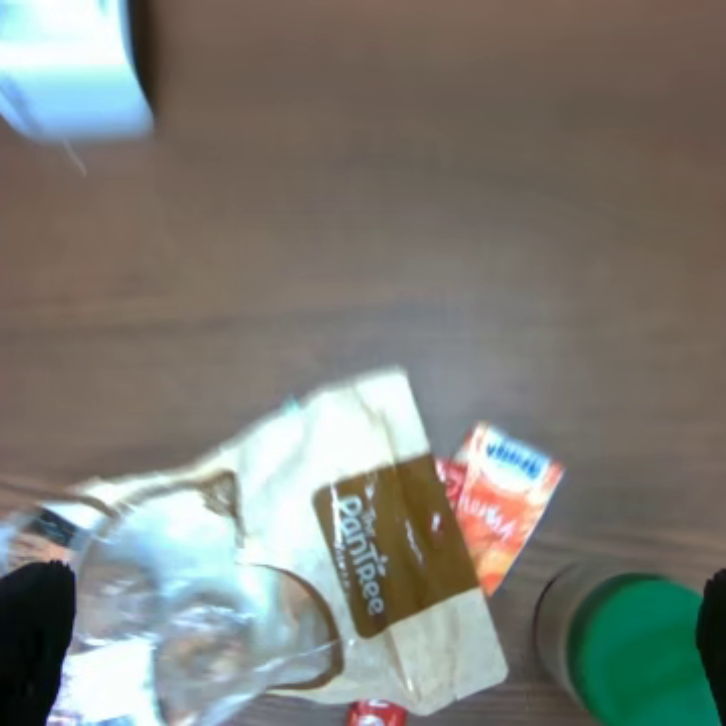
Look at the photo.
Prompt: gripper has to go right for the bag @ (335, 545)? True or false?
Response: False.

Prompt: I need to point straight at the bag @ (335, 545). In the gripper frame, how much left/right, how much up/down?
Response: In the end effector's frame, pointing the fingers straight at the bag @ (335, 545) calls for a shift of 2.5 centimetres to the left and 12.5 centimetres down.

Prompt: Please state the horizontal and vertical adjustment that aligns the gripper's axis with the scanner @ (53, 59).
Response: Move 18.2 centimetres to the left and 7.3 centimetres up.

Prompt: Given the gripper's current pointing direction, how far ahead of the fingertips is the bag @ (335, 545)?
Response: Roughly 15.9 centimetres.

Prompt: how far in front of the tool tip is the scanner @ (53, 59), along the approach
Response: Still 30.9 centimetres.

